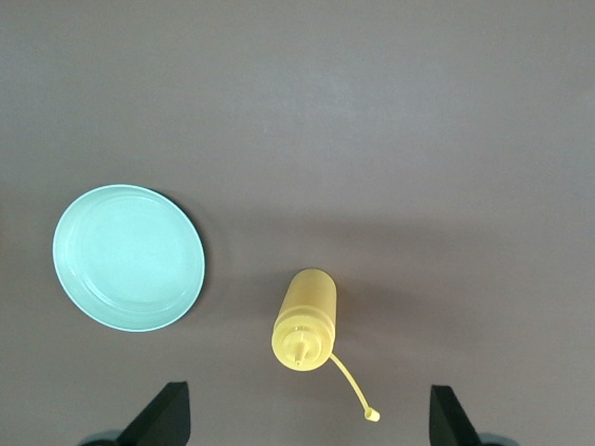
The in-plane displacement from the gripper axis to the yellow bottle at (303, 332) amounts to 2.3 cm to the left and 5.2 cm down.
